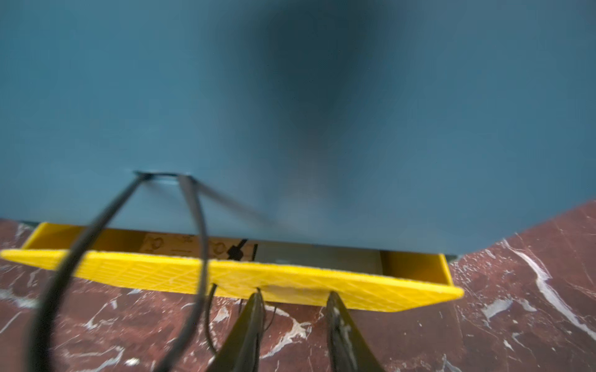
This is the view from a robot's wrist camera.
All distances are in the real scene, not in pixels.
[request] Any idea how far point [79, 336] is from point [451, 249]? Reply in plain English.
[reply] Point [79, 336] and point [451, 249] sit about 303 millimetres from each other.
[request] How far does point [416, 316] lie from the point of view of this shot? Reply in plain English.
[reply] From where the picture was taken, point [416, 316] is about 195 millimetres away.
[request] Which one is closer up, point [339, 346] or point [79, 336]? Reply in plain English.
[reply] Of point [339, 346] and point [79, 336], the shallower in depth is point [339, 346].
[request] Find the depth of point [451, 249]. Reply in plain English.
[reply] The photo places point [451, 249] at a depth of 83 millimetres.
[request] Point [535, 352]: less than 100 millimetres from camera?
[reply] No.
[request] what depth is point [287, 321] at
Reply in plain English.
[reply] The depth of point [287, 321] is 196 millimetres.
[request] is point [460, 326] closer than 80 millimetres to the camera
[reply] No.
